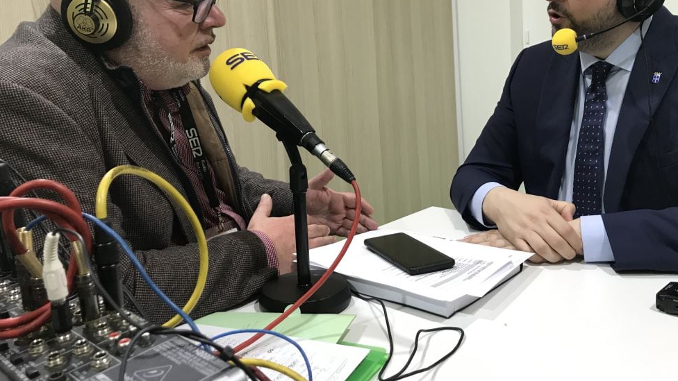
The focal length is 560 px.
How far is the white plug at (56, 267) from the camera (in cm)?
47.9
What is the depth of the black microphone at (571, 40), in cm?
145.6
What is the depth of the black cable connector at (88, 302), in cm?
50.9
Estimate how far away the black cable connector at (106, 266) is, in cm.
54.7
